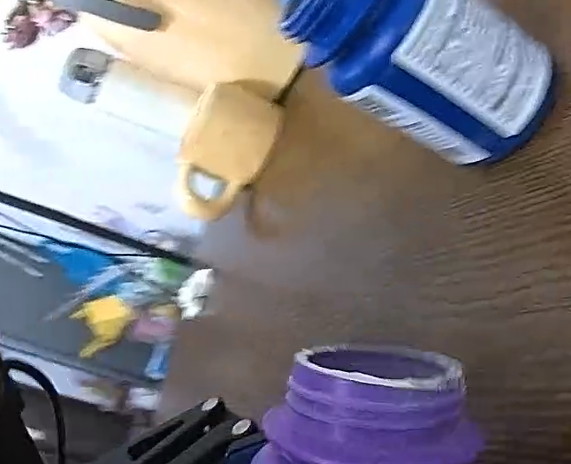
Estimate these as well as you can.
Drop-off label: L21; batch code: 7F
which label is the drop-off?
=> The drop-off label is L21.
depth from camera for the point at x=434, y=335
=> roughly 20.2 cm
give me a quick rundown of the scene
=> A tilted, blurry view of a brown wood-look tabletop with an open purple container in front, a blue bottle with a white label, and a yellow mug. Behind them is a cluttered background with colourful items, and black gripper parts show at the lower left.
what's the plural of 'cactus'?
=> It's 'cacti', though 'cactuses' is also accepted.
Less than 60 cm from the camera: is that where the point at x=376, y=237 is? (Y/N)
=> Y
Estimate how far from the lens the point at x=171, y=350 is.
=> roughly 61.1 cm
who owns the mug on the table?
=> Can't tell from the photo.
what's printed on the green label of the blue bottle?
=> Its label is white, not green, and too blurry to read.
